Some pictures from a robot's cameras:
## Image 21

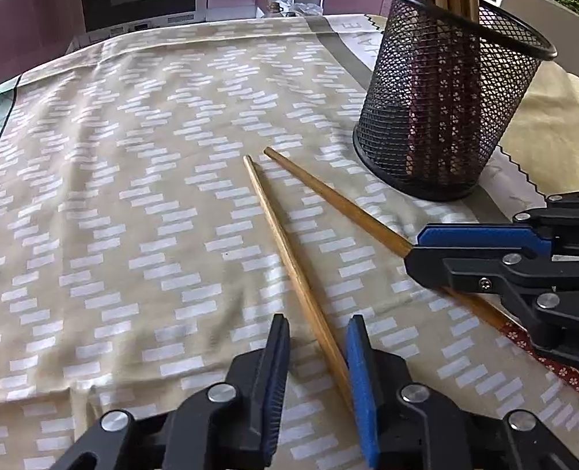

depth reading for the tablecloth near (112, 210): 156 millimeters
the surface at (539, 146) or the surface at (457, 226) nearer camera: the surface at (457, 226)
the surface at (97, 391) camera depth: 106 millimeters
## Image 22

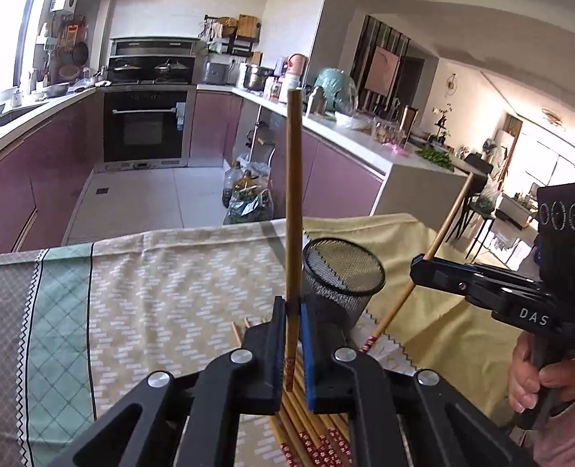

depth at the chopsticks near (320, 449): 179 millimeters
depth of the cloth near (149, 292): 289 millimeters
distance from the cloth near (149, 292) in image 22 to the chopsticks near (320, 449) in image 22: 254 millimeters
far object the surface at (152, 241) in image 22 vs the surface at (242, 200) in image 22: the surface at (242, 200) in image 22
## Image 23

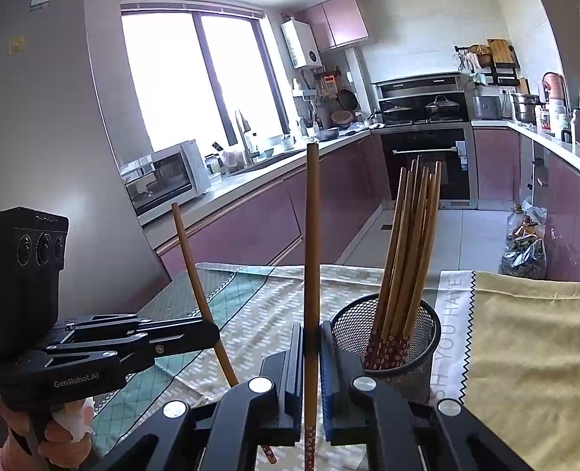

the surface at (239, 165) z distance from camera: 1711 millimeters
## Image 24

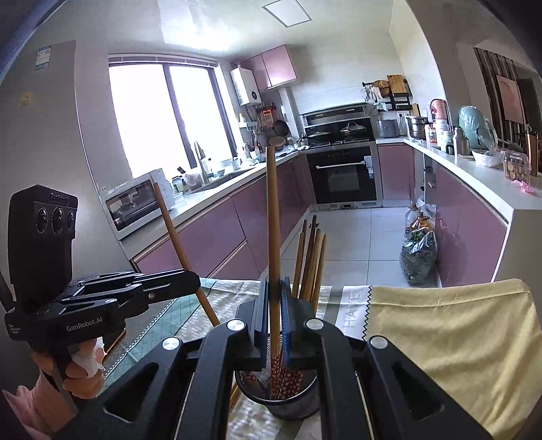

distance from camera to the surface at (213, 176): 1757 millimeters
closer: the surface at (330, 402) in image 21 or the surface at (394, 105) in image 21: the surface at (330, 402) in image 21
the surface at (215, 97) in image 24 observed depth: 2073 millimeters
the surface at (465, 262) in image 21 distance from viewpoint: 123 millimeters
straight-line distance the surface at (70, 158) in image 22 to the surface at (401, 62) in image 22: 4318 millimeters
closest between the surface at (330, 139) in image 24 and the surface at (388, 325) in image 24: the surface at (388, 325) in image 24
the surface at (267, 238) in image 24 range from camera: 1658 millimeters
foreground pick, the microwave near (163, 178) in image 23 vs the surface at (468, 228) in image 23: the microwave near (163, 178) in image 23
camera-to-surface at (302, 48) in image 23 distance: 2184 millimeters
